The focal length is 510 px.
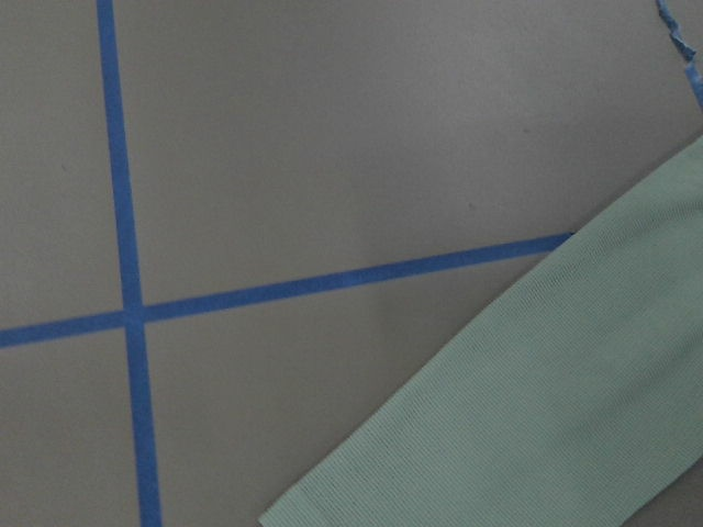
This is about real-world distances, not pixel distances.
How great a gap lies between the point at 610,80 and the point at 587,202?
0.10m

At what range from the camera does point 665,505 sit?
28.0 centimetres

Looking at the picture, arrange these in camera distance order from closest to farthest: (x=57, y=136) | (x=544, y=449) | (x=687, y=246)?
(x=544, y=449), (x=57, y=136), (x=687, y=246)

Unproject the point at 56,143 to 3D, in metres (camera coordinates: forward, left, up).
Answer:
(0.301, 0.174, 0.073)

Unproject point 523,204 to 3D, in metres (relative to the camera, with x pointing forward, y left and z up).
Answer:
(0.325, -0.109, 0.039)

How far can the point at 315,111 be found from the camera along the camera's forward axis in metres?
0.33

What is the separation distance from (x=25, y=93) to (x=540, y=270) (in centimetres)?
33.0

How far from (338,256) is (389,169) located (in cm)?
6.6

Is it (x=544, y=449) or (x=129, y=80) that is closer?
(x=544, y=449)

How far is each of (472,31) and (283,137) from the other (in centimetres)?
16.0

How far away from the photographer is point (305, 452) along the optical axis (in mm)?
267

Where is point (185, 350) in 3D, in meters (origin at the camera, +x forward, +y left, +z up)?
(0.275, 0.090, -0.045)

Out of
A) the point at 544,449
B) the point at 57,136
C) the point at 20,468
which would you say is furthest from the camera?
the point at 57,136

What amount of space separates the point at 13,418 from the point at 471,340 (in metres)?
0.24

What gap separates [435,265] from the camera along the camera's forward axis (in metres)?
0.31

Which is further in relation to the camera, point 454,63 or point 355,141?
point 454,63

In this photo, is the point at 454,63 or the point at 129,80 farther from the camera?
the point at 454,63

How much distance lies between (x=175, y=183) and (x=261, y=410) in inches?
5.54

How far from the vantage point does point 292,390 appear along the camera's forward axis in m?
0.28

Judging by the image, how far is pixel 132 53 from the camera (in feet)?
1.06

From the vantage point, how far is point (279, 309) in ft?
0.94

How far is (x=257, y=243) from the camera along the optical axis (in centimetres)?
29.7

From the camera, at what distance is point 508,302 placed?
11.91 inches
